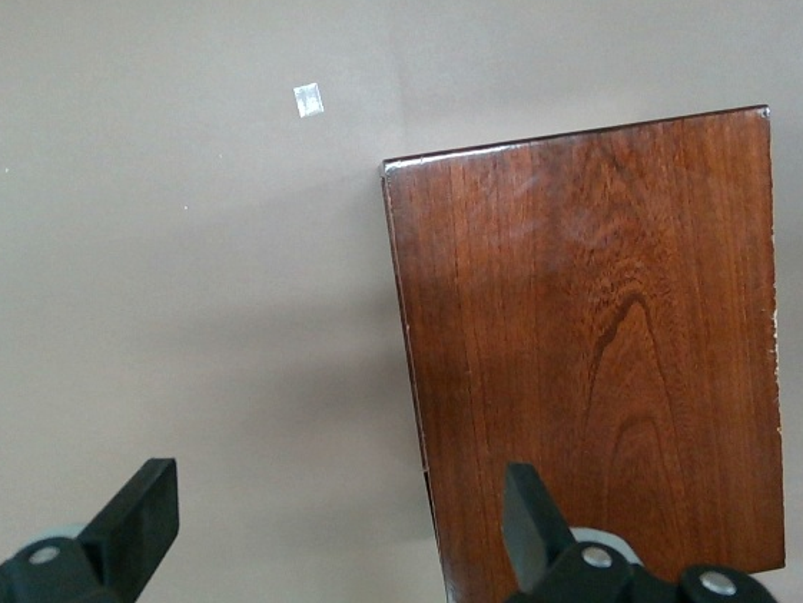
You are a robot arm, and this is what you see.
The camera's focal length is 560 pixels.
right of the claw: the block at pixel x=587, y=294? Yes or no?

yes

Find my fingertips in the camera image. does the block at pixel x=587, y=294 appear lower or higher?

higher

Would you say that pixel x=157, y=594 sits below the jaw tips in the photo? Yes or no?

yes

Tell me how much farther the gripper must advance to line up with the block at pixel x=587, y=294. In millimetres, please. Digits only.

214

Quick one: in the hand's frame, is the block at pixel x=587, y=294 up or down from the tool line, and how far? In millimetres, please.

up 24

